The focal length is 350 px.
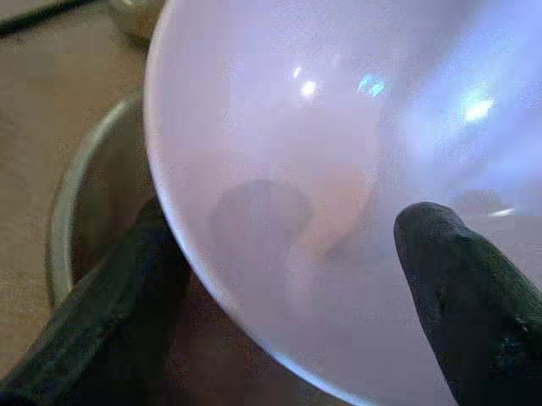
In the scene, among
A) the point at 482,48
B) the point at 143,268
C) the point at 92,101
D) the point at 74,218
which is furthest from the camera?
the point at 92,101

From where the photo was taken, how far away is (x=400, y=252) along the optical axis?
9.2 centimetres

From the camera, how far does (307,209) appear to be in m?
0.13

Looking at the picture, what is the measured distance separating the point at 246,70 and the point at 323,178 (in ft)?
0.16

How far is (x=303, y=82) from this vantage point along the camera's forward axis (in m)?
0.13

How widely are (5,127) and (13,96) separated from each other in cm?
2.2

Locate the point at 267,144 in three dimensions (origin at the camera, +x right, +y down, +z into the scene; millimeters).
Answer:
(-2, -21, 123)

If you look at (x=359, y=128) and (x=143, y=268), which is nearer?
(x=143, y=268)

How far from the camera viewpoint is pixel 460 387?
0.216 ft

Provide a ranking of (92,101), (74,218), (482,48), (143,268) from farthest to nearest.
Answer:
(92,101) > (482,48) > (74,218) > (143,268)

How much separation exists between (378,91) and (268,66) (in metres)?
0.05

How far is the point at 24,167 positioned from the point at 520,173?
0.21 meters

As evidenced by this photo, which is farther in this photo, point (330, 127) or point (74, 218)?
point (330, 127)

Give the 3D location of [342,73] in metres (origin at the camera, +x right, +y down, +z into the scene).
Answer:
(0.027, -0.051, 0.134)

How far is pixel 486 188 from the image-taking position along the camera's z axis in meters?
0.14

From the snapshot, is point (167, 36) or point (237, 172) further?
point (237, 172)

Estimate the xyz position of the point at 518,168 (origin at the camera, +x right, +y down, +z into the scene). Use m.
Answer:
(0.095, -0.014, 0.132)

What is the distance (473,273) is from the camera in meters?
0.07

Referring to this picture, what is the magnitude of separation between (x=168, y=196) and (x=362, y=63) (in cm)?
10.2

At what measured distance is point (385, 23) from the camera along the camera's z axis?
0.13m

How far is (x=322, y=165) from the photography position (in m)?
0.14

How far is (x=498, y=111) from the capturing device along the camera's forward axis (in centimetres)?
13.4

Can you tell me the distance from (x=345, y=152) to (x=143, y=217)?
0.09 meters
